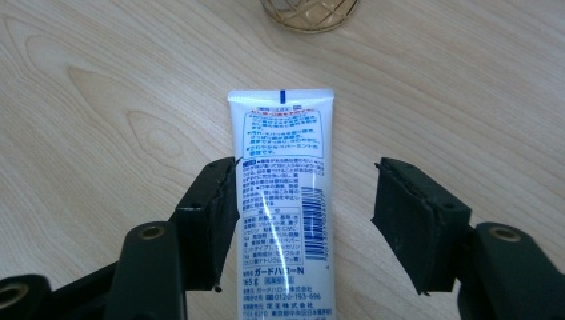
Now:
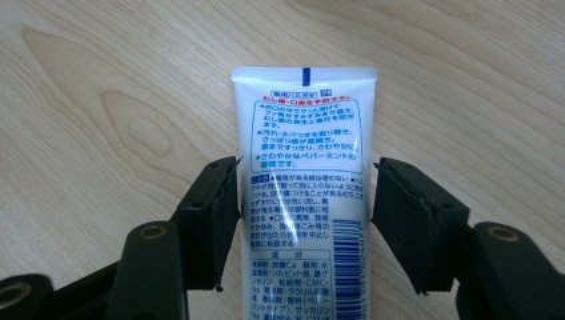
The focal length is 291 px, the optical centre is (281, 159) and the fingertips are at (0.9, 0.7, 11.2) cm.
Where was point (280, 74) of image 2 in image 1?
[263, 95]
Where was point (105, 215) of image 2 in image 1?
[126, 203]
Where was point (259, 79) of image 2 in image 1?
[248, 99]
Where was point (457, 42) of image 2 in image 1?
[392, 72]
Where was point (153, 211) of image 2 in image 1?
[166, 199]
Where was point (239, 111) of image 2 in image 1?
[233, 121]
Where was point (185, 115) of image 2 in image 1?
[192, 126]
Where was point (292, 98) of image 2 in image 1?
[272, 111]
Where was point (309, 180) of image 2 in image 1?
[284, 162]
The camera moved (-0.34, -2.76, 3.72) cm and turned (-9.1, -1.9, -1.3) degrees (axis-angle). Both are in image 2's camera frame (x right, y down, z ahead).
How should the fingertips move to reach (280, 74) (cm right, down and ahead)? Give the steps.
In image 1: (263, 95)
Lens distortion: small
With the camera's turn undone = (263, 95) rotated by (9.1, 1.9, 1.3) degrees = (274, 44)
Disparity in y = 44 − 74 = -30 px
Pixels from centre = 44 − 159 = -115 px
Depth = (focal length × move down − pixels from centre × move ahead) ÷ disparity = (291 × (-2.76) − (-115) × 3.72) ÷ (-30) = (-803.16 − (-427.8)) ÷ (-30) = -375.36 ÷ (-30) = 12.5 cm
Right of the camera = (x − centre x) × depth ÷ focal length = (280 − 281) × 12.5 ÷ 291 = 0.0 cm
Down from the camera = (y − centre y) × depth ÷ focal length = (74 − 159) × 12.5 ÷ 291 = -3.7 cm
From the fingertips = (right, down, depth) − fingertips = (0.0, -3.7, 12.5) − (0.9, 0.7, 11.2) = (-0.9, -4.4, 1.3) cm
Is that point where the fingertips would close? no
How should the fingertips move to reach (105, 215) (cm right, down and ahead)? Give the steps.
In image 1: (126, 203)
Lens distortion: small
With the camera's turn undone = (126, 203) rotated by (9.1, 1.9, 1.3) degrees = (139, 153)
Disparity in y = 153 − 215 = -62 px
Pixels from centre = 153 − 159 = -6 px
Depth = (focal length × move down − pixels from centre × move ahead) ÷ disparity = (291 × (-2.76) − (-6) × 3.72) ÷ (-62) = (-803.16 − (-22.32)) ÷ (-62) = -780.84 ÷ (-62) = 12.6 cm
Right of the camera = (x − centre x) × depth ÷ focal length = (105 − 281) × 12.6 ÷ 291 = -7.6 cm
Down from the camera = (y − centre y) × depth ÷ focal length = (215 − 159) × 12.6 ÷ 291 = 2.4 cm
From the fingertips = (right, down, depth) − fingertips = (-7.6, 2.4, 12.6) − (0.9, 0.7, 11.2) = (-8.5, 1.7, 1.4) cm
Is that point where the fingertips would close? no
